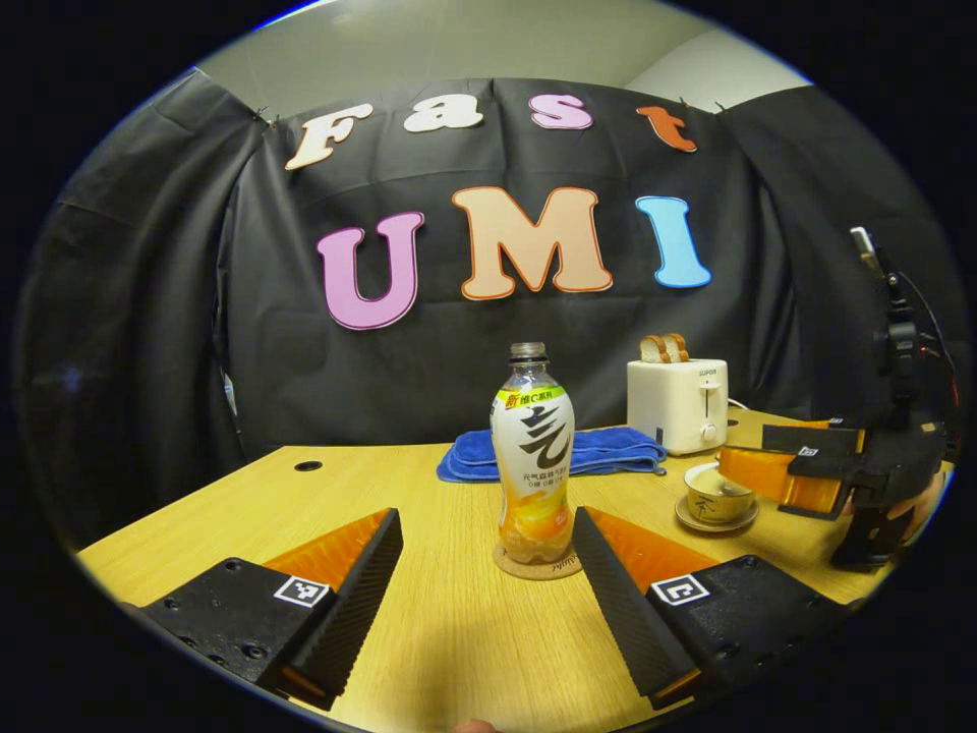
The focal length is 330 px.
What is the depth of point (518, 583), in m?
0.209
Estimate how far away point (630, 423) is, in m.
0.605
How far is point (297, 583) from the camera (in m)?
0.064
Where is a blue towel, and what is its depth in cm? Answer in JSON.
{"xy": [613, 449], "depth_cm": 44.6}
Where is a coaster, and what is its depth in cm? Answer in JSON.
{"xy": [563, 568], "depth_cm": 21.7}
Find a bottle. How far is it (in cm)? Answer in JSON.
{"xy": [531, 413], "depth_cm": 20.3}
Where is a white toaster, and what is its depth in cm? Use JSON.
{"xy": [676, 390], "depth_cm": 43.2}
